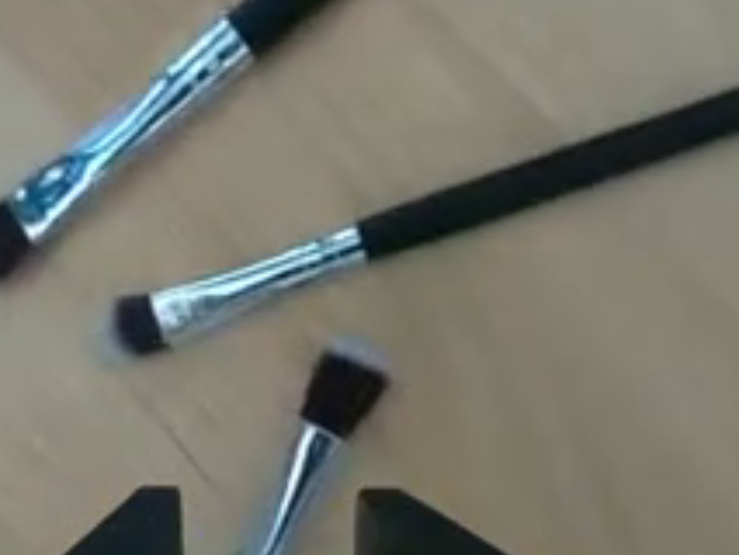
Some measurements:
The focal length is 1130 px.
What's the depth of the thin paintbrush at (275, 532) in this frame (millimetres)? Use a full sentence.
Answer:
In camera coordinates, the thin paintbrush at (275, 532) has a depth of 156 millimetres.
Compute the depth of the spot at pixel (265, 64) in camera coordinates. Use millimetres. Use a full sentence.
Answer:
From where the picture was taken, the spot at pixel (265, 64) is about 163 millimetres away.
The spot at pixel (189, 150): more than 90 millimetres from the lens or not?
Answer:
yes
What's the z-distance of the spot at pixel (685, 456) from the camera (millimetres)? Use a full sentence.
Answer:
The spot at pixel (685, 456) appears at a camera distance of 157 millimetres.
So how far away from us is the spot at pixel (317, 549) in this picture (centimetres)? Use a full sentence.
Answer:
In camera coordinates, the spot at pixel (317, 549) has a depth of 15.7 centimetres.
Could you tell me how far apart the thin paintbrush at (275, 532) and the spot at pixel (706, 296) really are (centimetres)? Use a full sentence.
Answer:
As the crow flies, the thin paintbrush at (275, 532) to the spot at pixel (706, 296) is 6.6 centimetres.
